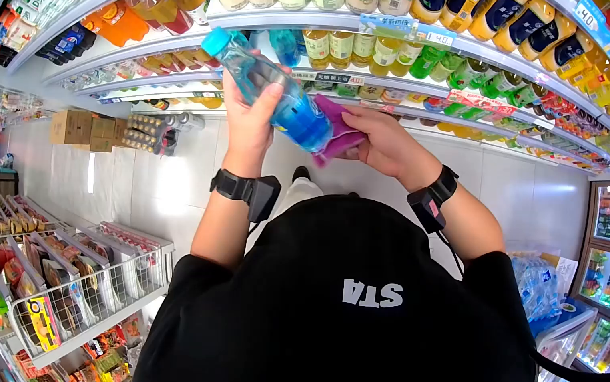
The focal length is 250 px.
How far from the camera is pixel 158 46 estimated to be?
1.751ft

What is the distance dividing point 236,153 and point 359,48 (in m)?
0.427

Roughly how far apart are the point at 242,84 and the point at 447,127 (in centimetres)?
117.8

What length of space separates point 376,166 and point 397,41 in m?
0.328

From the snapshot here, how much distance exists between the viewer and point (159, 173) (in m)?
1.495

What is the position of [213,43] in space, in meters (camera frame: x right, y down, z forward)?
(-0.094, -0.149, 0.205)

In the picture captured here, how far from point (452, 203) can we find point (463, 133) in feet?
3.452

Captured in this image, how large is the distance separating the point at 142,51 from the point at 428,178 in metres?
0.818

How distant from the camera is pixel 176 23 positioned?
0.426m

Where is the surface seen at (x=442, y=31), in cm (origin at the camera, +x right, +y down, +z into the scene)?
(26.7, -30.1, 34.5)

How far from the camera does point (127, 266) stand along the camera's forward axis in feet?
3.515

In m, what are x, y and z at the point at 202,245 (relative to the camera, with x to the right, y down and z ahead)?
(-0.159, 0.086, 0.354)

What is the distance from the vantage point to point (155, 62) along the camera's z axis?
0.628 metres

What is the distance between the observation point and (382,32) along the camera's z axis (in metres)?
0.388

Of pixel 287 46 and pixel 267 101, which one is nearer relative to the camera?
pixel 267 101

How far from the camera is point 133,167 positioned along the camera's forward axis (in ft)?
4.894

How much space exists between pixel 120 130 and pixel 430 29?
1701mm

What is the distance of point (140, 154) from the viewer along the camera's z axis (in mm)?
1484

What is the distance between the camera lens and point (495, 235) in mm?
298

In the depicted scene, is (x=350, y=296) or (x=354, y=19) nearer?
(x=350, y=296)

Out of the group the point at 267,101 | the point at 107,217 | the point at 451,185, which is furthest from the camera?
the point at 107,217

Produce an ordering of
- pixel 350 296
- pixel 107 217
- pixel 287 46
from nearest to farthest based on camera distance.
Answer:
1. pixel 350 296
2. pixel 287 46
3. pixel 107 217
